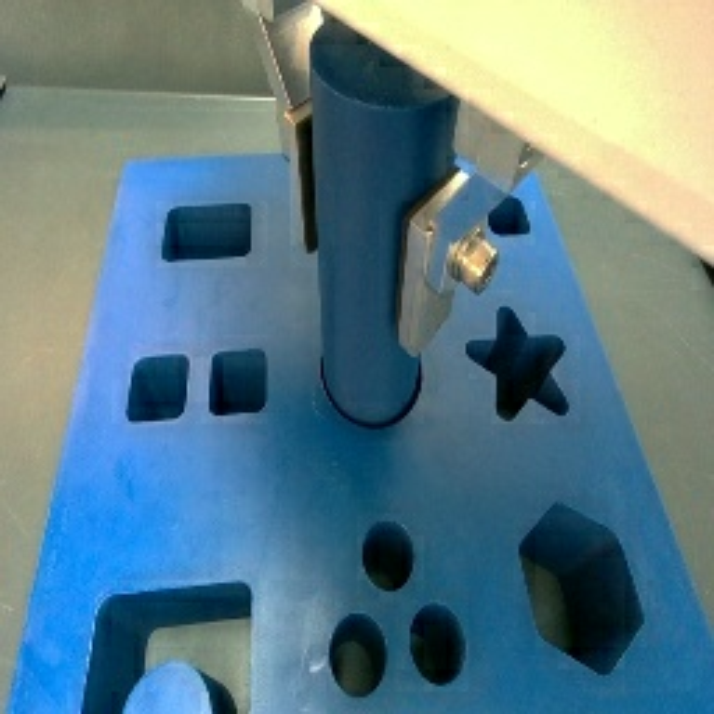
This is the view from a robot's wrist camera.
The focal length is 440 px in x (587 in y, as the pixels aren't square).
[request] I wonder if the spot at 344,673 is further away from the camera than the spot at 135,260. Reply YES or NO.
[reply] NO
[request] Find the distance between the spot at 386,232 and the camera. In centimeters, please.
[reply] 12.1 centimeters
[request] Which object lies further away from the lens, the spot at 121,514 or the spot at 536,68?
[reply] the spot at 121,514
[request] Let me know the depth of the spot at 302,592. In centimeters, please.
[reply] 14.7 centimeters
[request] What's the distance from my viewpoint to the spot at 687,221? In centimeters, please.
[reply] 6.1 centimeters
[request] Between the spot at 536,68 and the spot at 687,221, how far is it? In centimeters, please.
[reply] 2.7 centimeters
